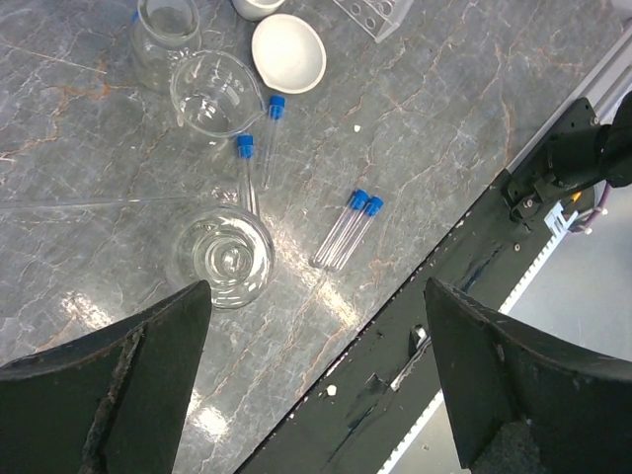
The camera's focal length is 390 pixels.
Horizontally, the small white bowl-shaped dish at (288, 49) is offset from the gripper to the left.
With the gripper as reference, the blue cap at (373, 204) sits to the right.
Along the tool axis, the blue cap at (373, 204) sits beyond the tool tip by 18 cm.
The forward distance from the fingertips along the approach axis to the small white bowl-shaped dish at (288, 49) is 25 cm.
